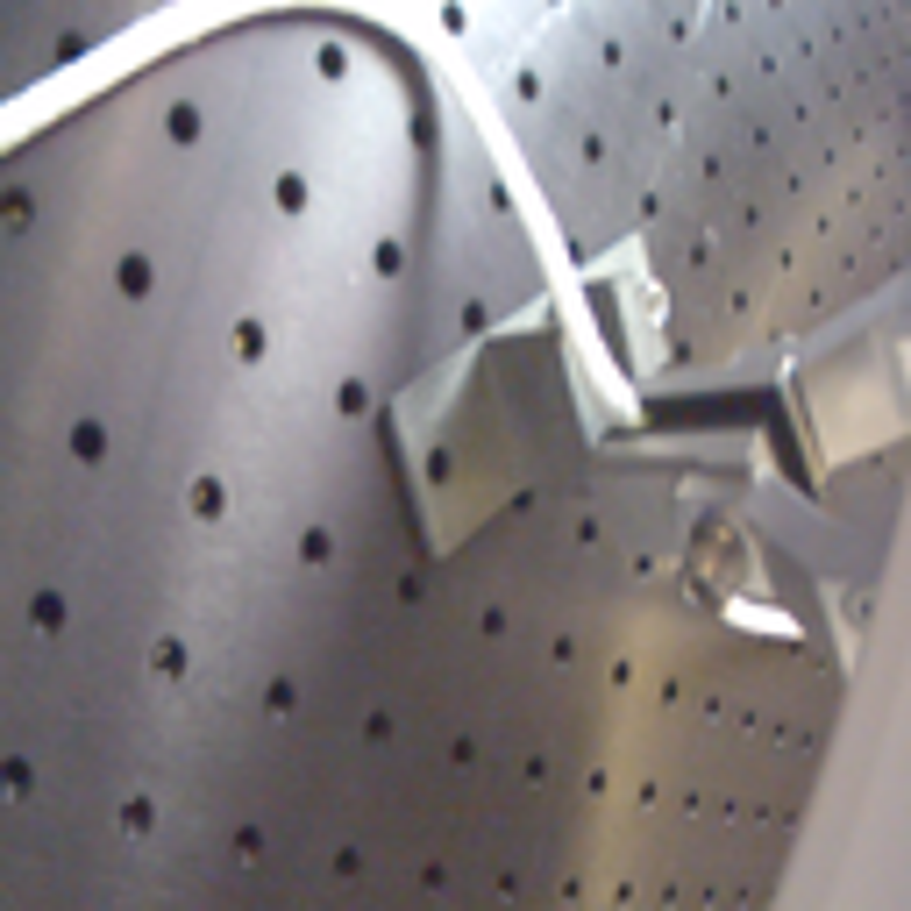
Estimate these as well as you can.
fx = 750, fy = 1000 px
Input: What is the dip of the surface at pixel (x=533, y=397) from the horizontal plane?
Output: 89°.
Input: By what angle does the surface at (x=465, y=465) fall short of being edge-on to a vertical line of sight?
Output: 89°.
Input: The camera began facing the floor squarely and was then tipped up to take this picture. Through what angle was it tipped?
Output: 35°.
